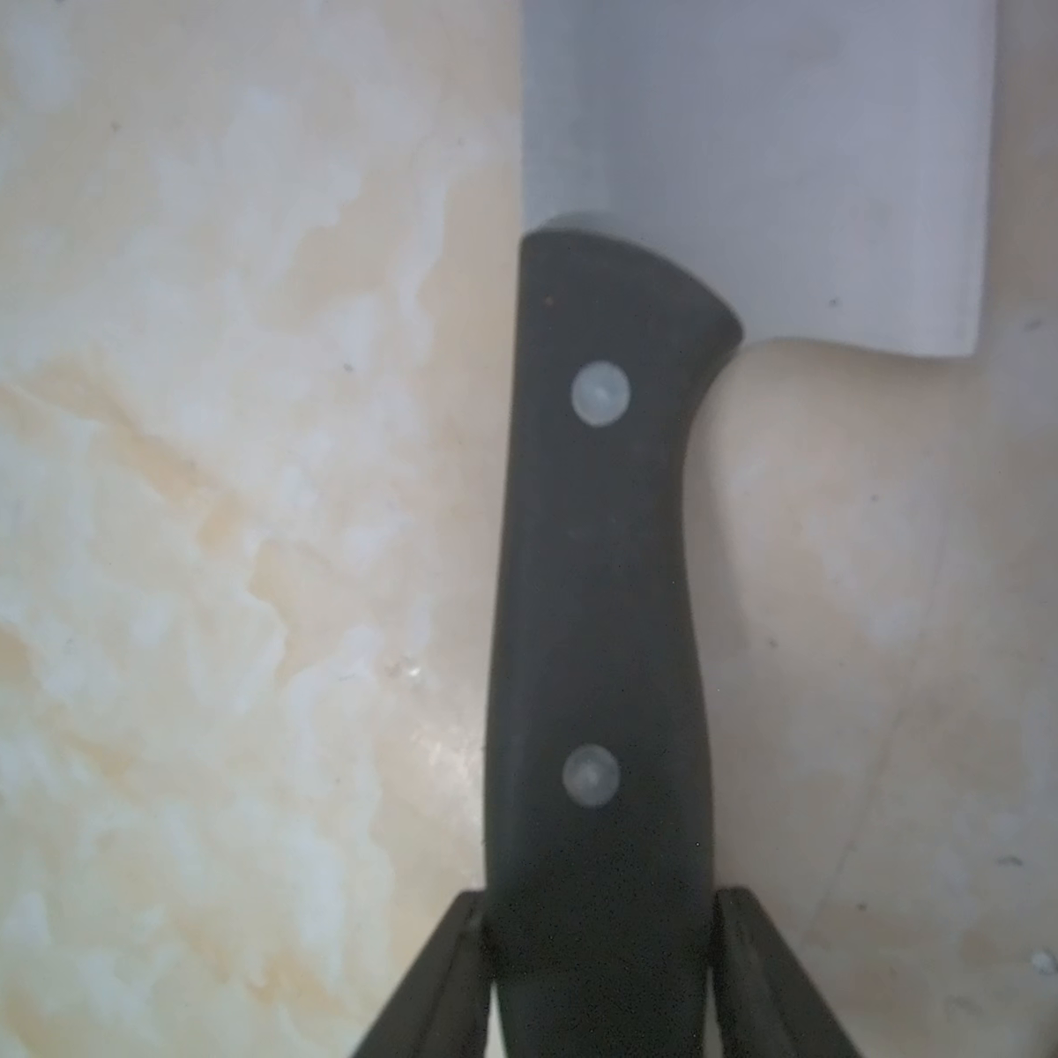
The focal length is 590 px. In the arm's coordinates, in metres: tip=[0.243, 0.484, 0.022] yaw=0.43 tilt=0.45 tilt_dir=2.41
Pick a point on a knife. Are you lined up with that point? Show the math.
Knife: pixel (598, 596)
Where the gripper would land: (606, 888)
Offset right in the image ≈ 0.001 m
Offset up in the image ≈ 0.045 m
Image right, in the arm's axes = (cos(yaw), sin(yaw)) = (cos(0.43), sin(0.43)) = (0.909, 0.417)
Image up, in the arm's axes = (-sin(yaw), cos(yaw)) = (-0.417, 0.909)
Move = offset right × image right + offset up × image up = 0.001 × (0.909, 0.417) + 0.045 × (-0.417, 0.909) = (-0.018, 0.041) m
Target = tip + move = (0.243, 0.484) + (-0.018, 0.041) = (0.225, 0.525) m
Length of the move = √((-0.018)² + 0.041²) = 0.045 m
Lined up (within 0.02 m)? 0.045 ≥ 0.02, so no
